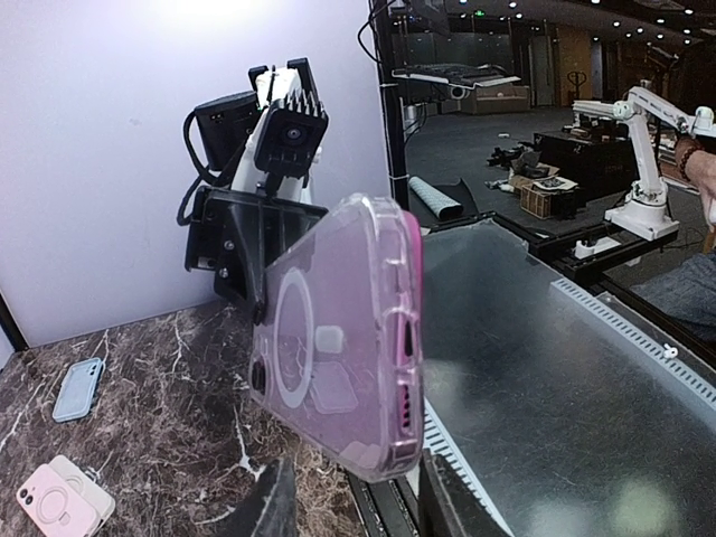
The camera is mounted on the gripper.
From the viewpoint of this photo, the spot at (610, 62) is 459 centimetres away.
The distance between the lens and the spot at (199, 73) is 63 centimetres.
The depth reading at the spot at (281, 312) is 17 centimetres.
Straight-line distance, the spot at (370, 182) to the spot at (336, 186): 8 centimetres.
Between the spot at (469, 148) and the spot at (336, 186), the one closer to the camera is the spot at (336, 186).
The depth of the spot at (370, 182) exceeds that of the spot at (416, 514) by 49 centimetres.
